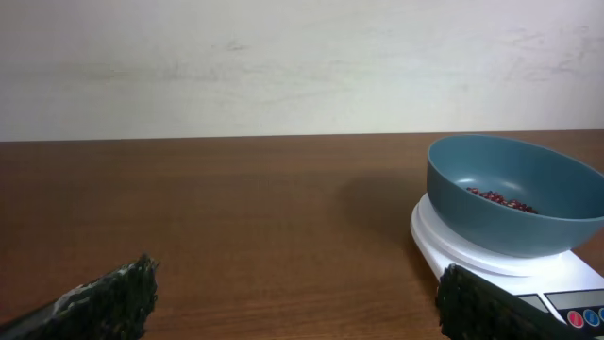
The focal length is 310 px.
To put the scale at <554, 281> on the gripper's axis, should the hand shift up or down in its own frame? Down
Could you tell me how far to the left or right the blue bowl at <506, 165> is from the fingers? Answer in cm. Right 25.3 cm
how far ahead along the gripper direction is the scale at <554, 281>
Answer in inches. ~5.5 in
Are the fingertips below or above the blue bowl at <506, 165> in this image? Below
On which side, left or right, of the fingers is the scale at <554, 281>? Right
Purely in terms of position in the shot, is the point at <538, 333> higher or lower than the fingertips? Lower
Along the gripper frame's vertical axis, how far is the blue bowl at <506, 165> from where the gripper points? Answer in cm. Down 8.8 cm
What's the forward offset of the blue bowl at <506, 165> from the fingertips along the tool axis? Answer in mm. ~271 mm
